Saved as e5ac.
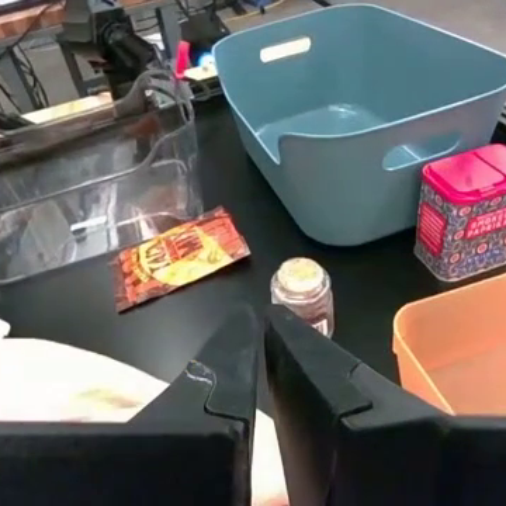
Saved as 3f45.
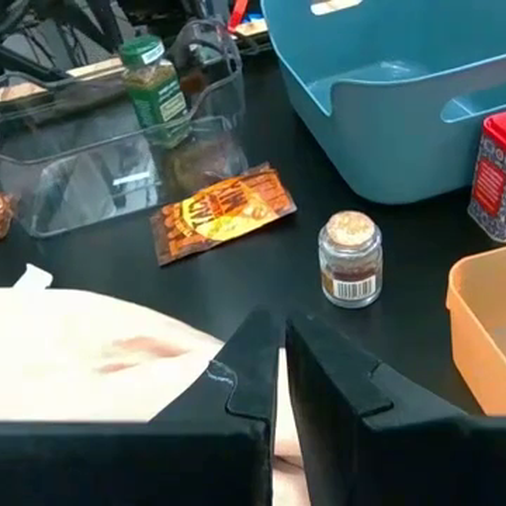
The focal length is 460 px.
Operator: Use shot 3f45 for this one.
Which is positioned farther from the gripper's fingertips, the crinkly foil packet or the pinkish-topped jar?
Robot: the crinkly foil packet
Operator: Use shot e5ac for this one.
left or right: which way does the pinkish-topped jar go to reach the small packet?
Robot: left
